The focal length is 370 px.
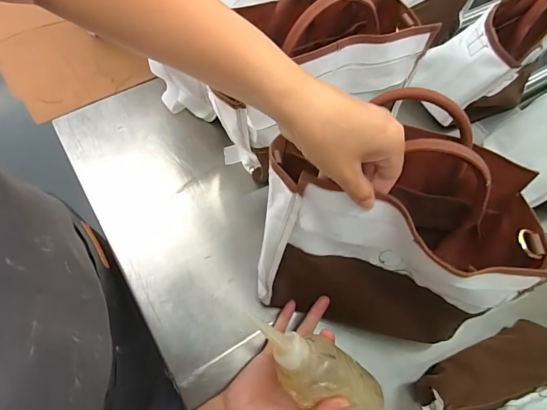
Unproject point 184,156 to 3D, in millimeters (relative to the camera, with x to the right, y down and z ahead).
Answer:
(-131, -71, 540)

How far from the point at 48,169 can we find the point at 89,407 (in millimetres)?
445

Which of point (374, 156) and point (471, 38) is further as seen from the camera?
point (471, 38)

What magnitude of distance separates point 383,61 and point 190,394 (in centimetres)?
42.2

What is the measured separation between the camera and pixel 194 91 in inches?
19.62

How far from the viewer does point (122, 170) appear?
52.0 centimetres

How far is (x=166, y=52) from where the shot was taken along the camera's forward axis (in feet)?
0.877

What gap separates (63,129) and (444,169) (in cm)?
51.4

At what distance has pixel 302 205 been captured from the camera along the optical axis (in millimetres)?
333

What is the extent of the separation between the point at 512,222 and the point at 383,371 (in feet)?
0.735

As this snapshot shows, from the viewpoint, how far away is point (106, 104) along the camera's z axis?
57.0cm

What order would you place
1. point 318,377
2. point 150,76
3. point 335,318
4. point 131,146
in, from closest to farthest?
1. point 318,377
2. point 335,318
3. point 131,146
4. point 150,76

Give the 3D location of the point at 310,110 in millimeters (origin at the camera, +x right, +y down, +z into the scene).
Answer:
(23, -61, 237)

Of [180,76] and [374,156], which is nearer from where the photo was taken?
[374,156]

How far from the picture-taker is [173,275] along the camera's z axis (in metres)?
0.460

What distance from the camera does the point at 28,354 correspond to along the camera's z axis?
222 mm

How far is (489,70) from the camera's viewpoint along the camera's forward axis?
47.9 cm

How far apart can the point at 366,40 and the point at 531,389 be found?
392 millimetres

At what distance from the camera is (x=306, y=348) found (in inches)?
12.71

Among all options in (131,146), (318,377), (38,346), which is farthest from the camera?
(131,146)

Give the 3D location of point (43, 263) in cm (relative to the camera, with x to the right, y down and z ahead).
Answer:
(-17.0, 4.4, 27.0)

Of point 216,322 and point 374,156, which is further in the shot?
point 216,322

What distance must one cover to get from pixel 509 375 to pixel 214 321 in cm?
33.2
